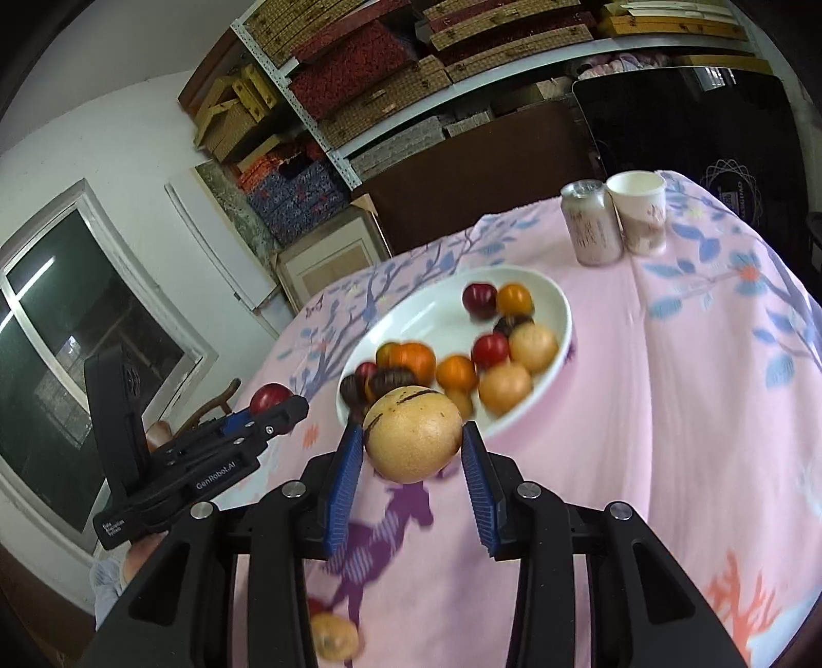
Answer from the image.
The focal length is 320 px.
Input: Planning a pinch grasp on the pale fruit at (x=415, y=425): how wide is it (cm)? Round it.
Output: approximately 4 cm
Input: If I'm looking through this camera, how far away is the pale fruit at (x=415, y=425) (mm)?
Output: approximately 113 mm
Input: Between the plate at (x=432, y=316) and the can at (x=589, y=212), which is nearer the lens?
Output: the can
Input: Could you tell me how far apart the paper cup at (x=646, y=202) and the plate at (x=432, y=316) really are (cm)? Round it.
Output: approximately 30 cm
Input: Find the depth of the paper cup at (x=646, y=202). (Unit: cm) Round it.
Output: approximately 23 cm
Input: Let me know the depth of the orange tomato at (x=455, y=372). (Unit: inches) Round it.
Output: approximately 11 in
